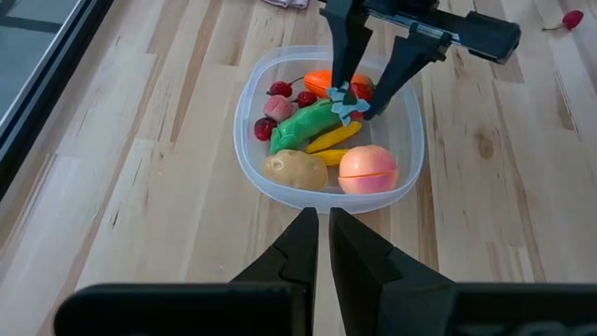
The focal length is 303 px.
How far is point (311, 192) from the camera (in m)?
0.274
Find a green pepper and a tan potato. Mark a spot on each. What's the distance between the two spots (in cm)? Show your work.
Green pepper: at (303, 126), depth: about 29.3 cm
Tan potato: at (294, 168), depth: about 27.2 cm
Difference in the image plane: about 4.2 cm
Depth difference = 29.3 - 27.2 = 2.1 cm
Total distance = sqrt(difference in the image plane^2 + depth difference^2) = sqrt(4.2^2 + 2.1^2) = 4.7 cm
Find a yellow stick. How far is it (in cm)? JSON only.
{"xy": [333, 140], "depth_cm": 30.7}
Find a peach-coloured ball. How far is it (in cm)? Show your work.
Position in the image: (367, 168)
Edge pixels: (338, 169), (396, 169)
Span in pixels = 396 - 338 = 58 px
Actual span: about 5.3 cm
Depth = focal length * actual span / span in pixels = 303 * 5.3 / 58 = 27.7 cm
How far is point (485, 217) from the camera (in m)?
0.301
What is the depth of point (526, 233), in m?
0.297
